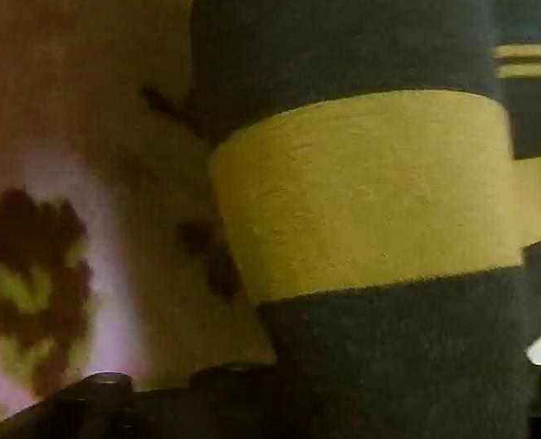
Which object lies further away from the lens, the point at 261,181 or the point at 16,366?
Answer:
the point at 16,366
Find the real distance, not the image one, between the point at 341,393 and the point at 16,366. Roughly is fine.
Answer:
~12 cm
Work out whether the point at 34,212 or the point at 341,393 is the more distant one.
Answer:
the point at 34,212
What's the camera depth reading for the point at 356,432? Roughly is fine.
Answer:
~8 cm
